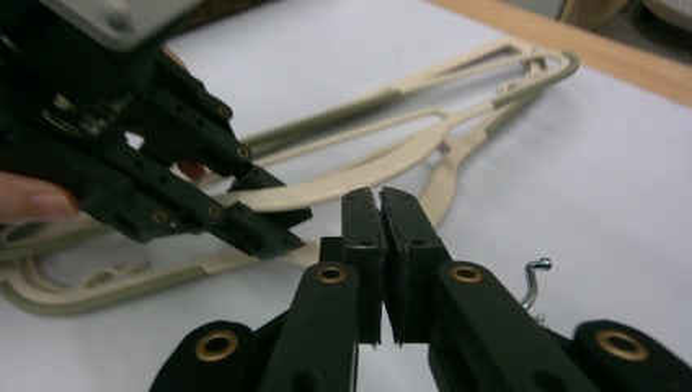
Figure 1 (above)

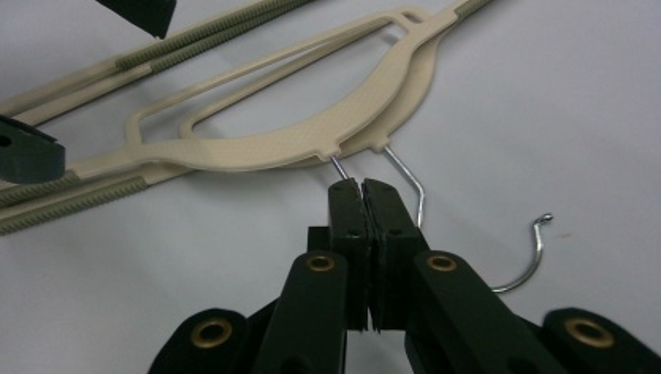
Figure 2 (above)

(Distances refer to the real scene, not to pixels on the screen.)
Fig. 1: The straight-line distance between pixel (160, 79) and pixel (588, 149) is 26.1 cm.
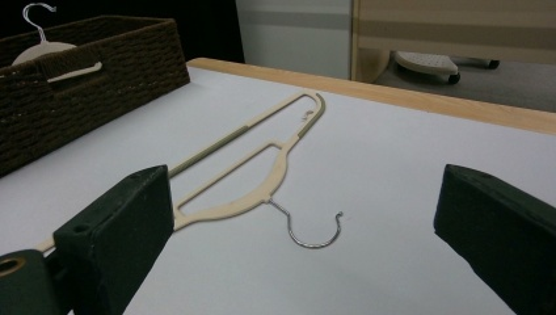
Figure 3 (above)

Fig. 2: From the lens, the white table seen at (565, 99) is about 16.4 cm away.
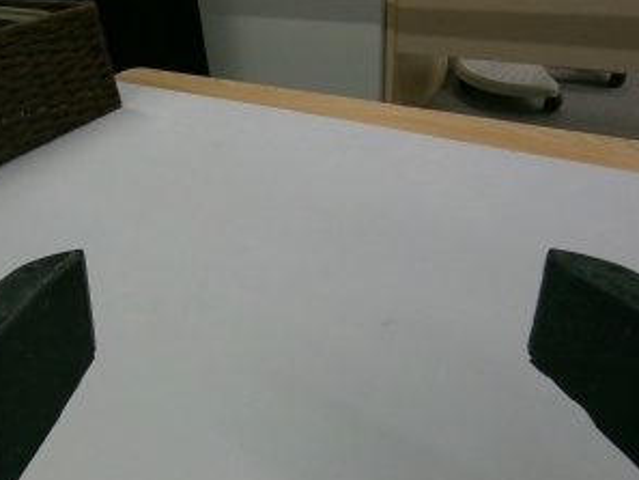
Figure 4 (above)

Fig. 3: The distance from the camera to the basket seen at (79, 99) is 42.0 cm.
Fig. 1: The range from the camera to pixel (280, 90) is 30.4 cm.
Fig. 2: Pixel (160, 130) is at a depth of 17.6 cm.
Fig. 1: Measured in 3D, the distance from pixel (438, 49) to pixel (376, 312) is 30.9 cm.
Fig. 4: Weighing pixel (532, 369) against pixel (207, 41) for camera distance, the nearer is pixel (532, 369).
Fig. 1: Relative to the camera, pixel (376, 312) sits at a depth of 7.9 cm.
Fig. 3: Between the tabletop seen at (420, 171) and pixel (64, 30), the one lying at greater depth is pixel (64, 30).
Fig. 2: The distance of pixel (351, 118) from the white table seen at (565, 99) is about 10.4 cm.
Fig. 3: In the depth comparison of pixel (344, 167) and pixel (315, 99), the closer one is pixel (344, 167).
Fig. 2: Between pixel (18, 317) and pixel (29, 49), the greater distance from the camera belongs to pixel (29, 49).
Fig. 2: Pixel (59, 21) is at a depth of 23.1 cm.
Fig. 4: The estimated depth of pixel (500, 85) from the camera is 177.4 cm.
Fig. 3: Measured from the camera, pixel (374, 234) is 24.5 cm away.
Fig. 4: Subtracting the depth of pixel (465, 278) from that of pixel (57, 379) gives -21.6 cm.
